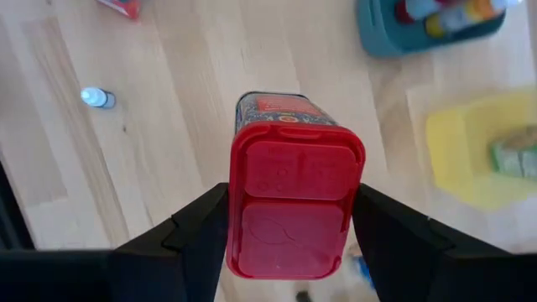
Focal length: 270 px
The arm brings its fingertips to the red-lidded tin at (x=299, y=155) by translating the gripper 0.0 cm right, 2.2 cm up and 1.0 cm back.
